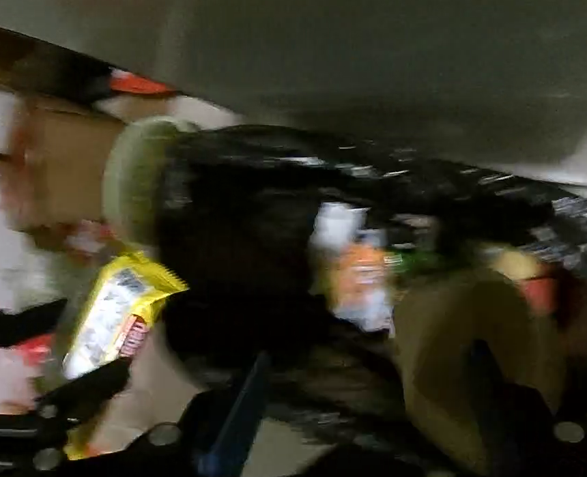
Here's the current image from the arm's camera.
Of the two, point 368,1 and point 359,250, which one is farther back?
Point 359,250 sits farther back.
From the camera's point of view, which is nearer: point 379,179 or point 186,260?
Point 379,179 is nearer.
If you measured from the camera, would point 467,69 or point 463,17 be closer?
Point 463,17 is nearer.
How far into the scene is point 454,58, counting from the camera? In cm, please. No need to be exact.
About 18 cm.
